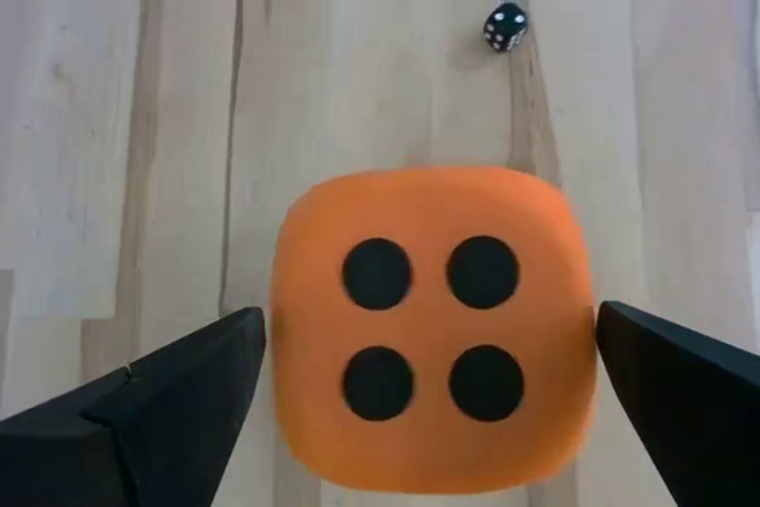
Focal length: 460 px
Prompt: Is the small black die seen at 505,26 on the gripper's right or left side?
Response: I'd say right.

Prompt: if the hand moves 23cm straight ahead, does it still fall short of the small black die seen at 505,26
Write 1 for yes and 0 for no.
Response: 0

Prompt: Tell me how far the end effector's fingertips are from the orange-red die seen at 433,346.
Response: Distance is 0.5cm.

